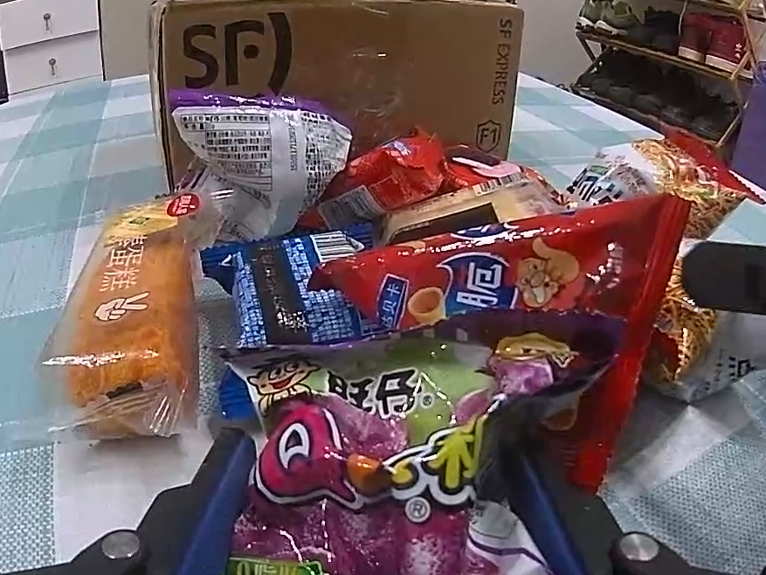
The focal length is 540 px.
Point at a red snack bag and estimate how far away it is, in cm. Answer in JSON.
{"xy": [403, 169], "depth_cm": 27.4}
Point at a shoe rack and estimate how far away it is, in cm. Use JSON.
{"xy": [752, 11], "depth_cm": 143.7}
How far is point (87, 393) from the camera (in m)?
0.156
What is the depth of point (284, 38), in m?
0.281
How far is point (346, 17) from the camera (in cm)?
28.8
